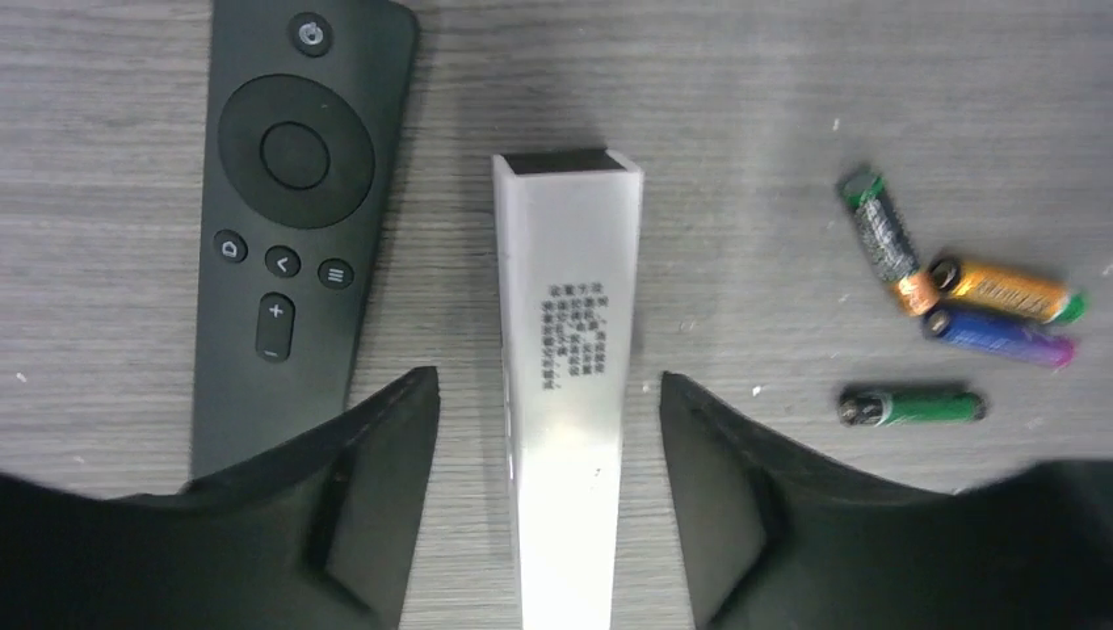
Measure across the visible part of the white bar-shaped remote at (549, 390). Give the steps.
Physical span: about 2.9 cm
Edges: (506, 393), (625, 387)
Span in the image = sqrt((625 - 506)^2 + (393 - 387)^2) = 119 px
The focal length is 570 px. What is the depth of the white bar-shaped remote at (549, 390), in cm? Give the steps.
Distance = focal length * physical span / span in the image = 570 * 2.9 / 119 = 13.9 cm
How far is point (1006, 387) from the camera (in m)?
0.180
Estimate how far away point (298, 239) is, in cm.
12.9
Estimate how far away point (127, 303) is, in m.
0.147
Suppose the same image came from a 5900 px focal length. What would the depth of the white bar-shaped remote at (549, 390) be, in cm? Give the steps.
Distance = focal length * physical span / span in the image = 5900 * 2.9 / 119 = 143.8 cm
